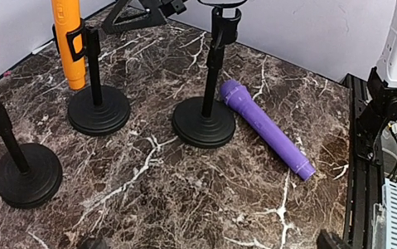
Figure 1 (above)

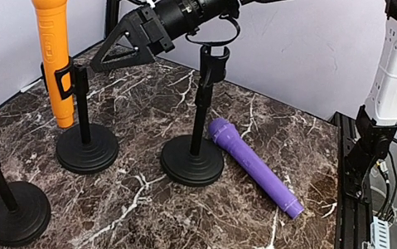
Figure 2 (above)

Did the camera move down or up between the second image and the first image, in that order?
down
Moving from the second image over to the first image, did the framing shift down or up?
down
